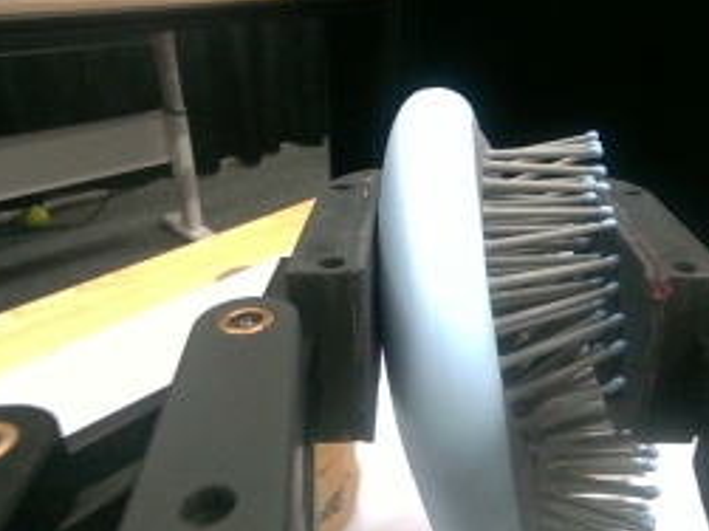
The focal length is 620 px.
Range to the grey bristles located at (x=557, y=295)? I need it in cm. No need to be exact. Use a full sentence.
From where the picture was taken, the grey bristles located at (x=557, y=295) are about 9 centimeters away.
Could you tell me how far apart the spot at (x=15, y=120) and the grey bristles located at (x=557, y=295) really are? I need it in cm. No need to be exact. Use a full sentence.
The real-world distance between the spot at (x=15, y=120) and the grey bristles located at (x=557, y=295) is approximately 190 centimeters.
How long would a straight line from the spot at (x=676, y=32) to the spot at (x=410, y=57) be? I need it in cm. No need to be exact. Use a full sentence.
The segment joining the spot at (x=676, y=32) and the spot at (x=410, y=57) has a length of 64 centimeters.
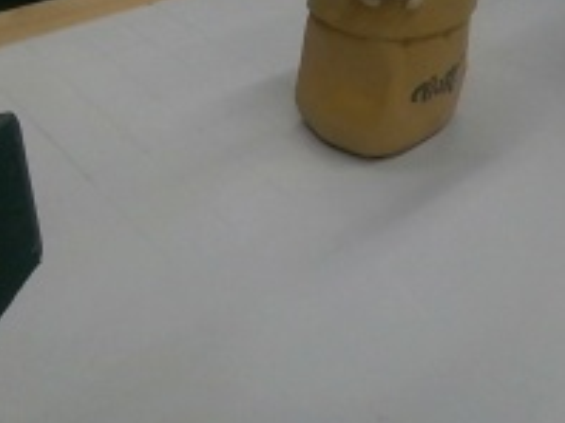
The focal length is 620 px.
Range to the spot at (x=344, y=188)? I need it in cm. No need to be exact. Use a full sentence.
From where the picture was taken, the spot at (x=344, y=188) is about 27 centimeters away.
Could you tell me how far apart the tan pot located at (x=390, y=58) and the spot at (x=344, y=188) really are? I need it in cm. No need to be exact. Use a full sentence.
The real-world distance between the tan pot located at (x=390, y=58) and the spot at (x=344, y=188) is approximately 6 centimeters.
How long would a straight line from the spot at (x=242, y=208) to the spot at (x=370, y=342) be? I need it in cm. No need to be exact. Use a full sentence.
The segment joining the spot at (x=242, y=208) and the spot at (x=370, y=342) has a length of 8 centimeters.
